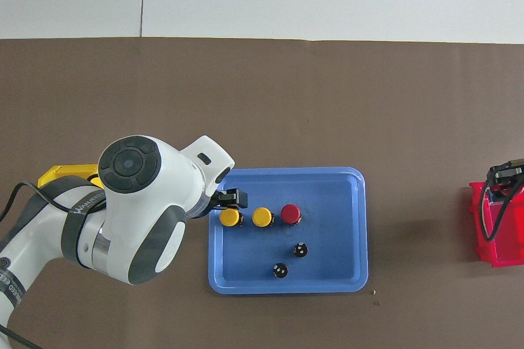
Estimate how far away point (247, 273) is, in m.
0.839
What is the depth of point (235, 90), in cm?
88.6
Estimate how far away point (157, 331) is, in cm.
82.3
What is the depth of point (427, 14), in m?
0.914
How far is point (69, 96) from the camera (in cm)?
88.5
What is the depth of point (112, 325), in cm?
81.7
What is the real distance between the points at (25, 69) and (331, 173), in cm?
73.9
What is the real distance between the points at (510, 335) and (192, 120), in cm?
82.9
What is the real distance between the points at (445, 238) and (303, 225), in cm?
31.0
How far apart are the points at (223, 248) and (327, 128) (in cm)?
35.2
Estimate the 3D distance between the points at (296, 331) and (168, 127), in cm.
53.4
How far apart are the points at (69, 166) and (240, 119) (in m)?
0.385
